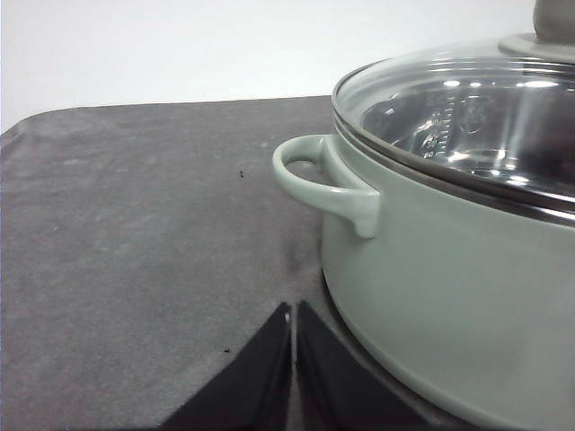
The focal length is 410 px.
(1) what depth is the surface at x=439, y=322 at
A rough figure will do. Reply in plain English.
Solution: Somewhere near 18 cm.
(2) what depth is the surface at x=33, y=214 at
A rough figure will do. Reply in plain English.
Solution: Somewhere near 41 cm.
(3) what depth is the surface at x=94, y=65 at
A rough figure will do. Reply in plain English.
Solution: Somewhere near 66 cm.
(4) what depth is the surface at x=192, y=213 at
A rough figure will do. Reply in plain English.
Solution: Somewhere near 41 cm.
